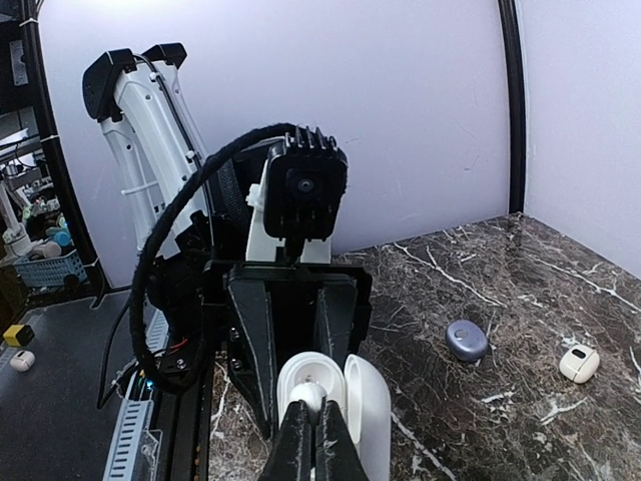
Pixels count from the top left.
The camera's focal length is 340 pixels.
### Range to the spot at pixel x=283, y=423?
7.9 cm.

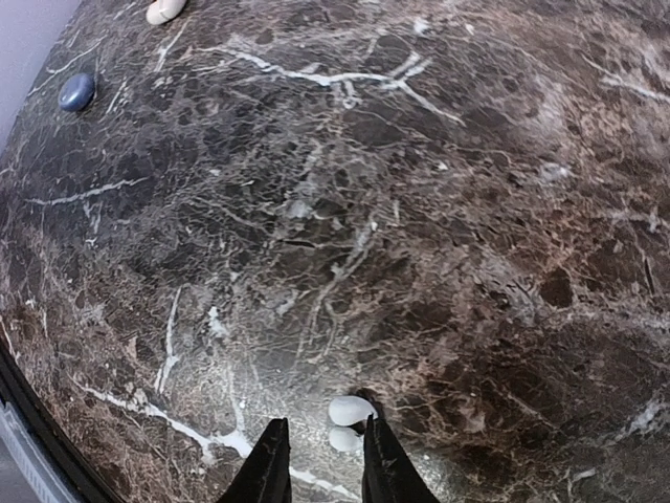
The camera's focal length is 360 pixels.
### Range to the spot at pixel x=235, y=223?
20.4 cm.

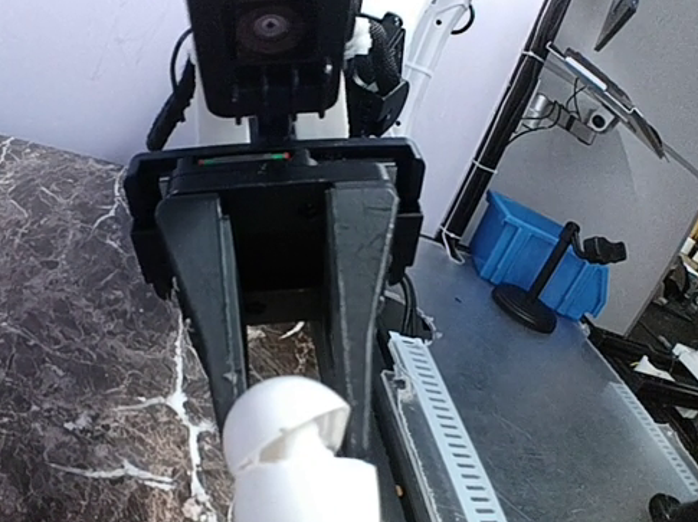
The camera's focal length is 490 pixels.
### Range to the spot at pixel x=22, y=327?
29.0 cm.

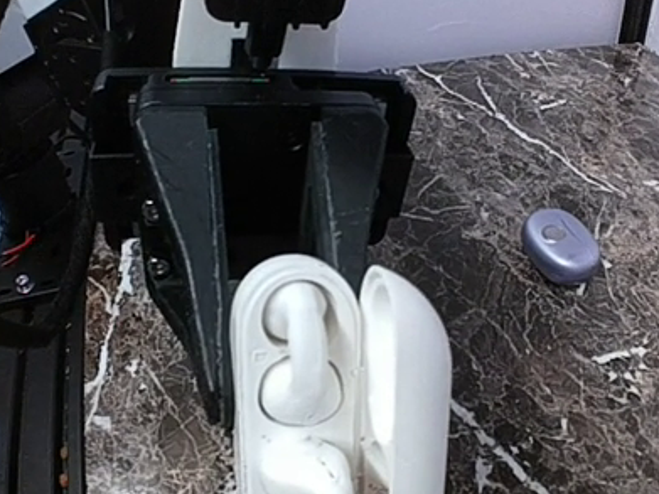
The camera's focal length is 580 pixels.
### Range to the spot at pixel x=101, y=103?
15.9 cm.

